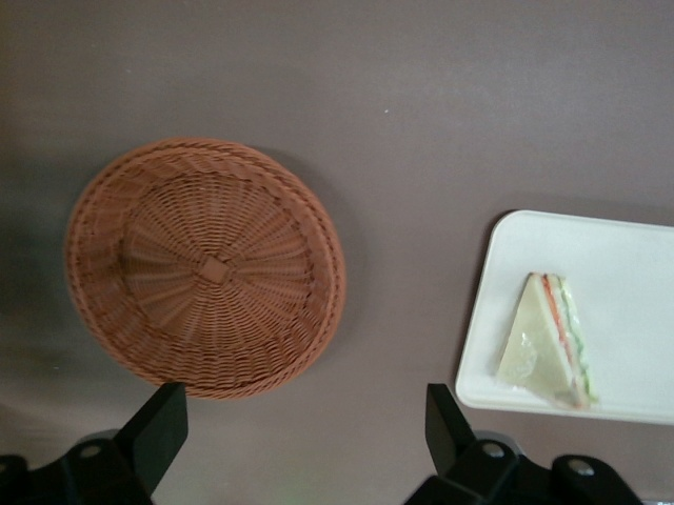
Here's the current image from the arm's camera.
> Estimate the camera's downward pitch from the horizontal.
Roughly 72 degrees
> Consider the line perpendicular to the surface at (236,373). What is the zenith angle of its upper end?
Roughly 54 degrees
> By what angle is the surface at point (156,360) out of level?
Roughly 56 degrees
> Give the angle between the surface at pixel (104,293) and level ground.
Roughly 60 degrees
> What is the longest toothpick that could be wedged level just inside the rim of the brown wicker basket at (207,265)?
Roughly 27 cm
